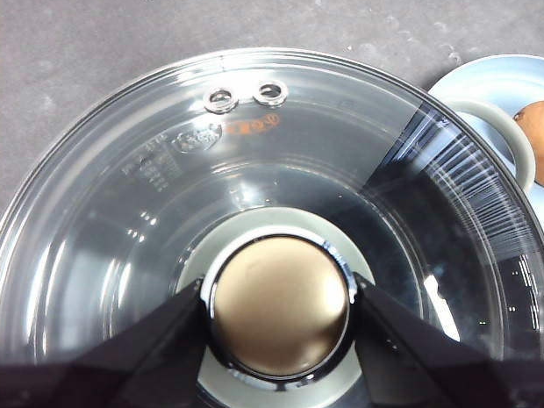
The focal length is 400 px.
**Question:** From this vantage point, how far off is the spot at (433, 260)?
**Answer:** 19.3 cm

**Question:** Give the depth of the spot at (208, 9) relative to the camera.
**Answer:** 36.9 cm

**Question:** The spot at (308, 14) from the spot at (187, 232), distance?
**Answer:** 26.0 cm

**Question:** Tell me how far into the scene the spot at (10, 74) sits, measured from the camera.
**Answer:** 35.0 cm

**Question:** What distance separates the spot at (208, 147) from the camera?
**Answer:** 19.8 cm

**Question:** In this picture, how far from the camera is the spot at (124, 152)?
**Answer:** 18.8 cm

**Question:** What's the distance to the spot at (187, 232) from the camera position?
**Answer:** 20.9 cm

